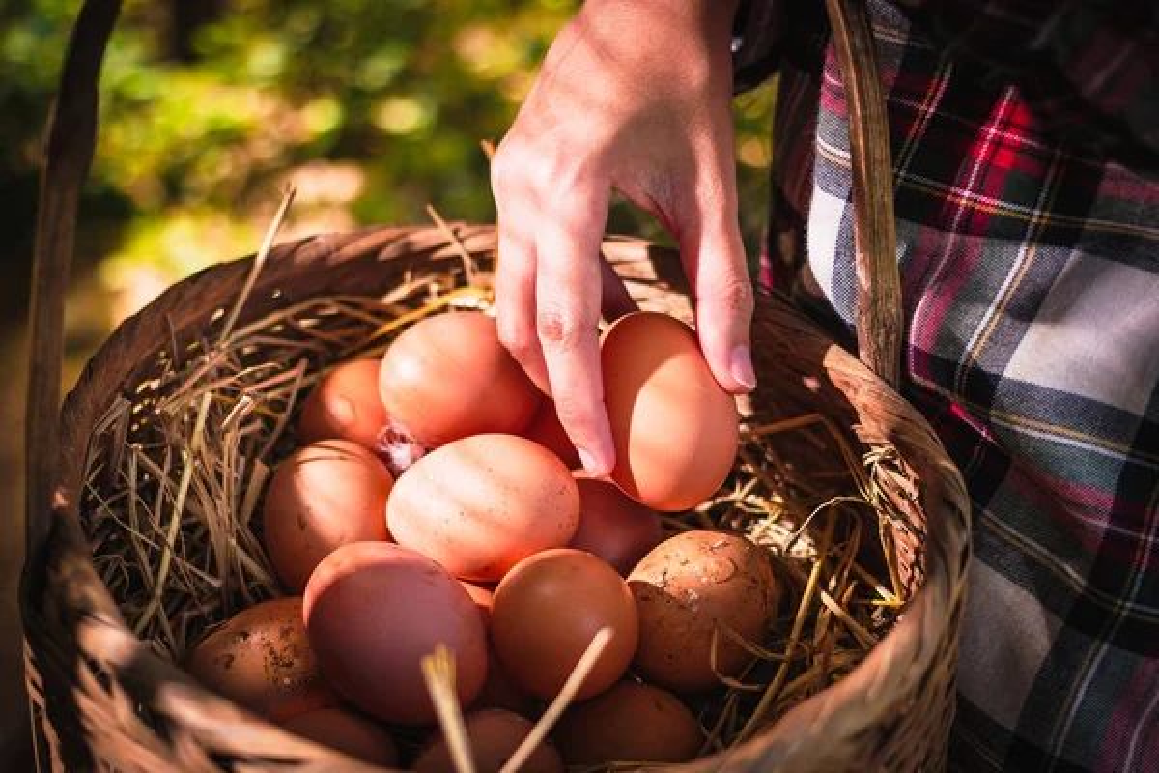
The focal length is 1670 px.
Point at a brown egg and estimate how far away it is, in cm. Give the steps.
Position in the image: (665, 412)
Opposite edges: (640, 312), (690, 507)
Apparent span = √((690 − 640)² + (507 − 312)²) = 201 px
True span ≈ 5.5 cm
Distance = focal length × true span / apparent span = 1670 × 5.5 / 201 = 45.7 cm
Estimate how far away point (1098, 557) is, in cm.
44.0
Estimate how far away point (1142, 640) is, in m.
0.44
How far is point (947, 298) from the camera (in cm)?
45.9
